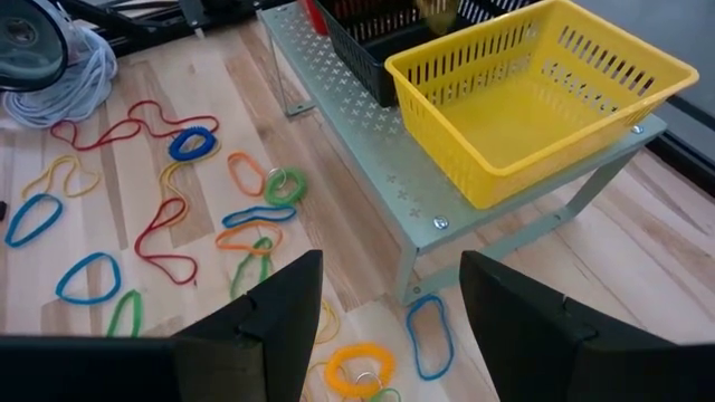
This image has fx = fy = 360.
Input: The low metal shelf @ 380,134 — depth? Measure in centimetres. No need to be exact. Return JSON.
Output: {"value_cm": 28}
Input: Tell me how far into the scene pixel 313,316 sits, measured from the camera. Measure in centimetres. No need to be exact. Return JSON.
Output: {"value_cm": 9}
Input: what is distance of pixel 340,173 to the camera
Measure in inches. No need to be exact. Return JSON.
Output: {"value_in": 17}
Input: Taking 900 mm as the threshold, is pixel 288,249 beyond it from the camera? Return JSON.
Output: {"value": false}
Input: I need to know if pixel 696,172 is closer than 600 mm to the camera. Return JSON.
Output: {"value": true}
